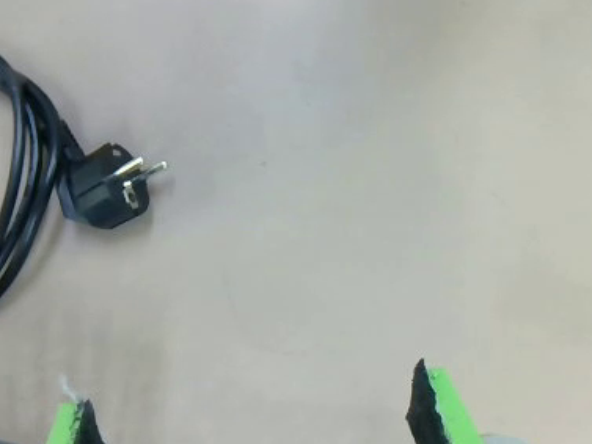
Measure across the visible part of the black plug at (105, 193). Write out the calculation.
Actual size ≈ 4.0 cm
Opposite edges: (96, 227), (119, 147)
Size in pixels = √((119 − 96)² + (227 − 147)²) = 83 px
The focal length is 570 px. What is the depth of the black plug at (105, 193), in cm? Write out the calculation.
Distance from the camera = focal length × actual size ÷ size in pixels = 570 × 4.0 ÷ 83 = 27.5 cm
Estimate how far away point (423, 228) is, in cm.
27.6
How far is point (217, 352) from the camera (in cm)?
28.2
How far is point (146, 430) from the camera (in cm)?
28.5
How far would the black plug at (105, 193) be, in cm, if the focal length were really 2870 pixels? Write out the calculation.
Distance from the camera = focal length × actual size ÷ size in pixels = 2870 × 4.0 ÷ 83 = 138.3 cm
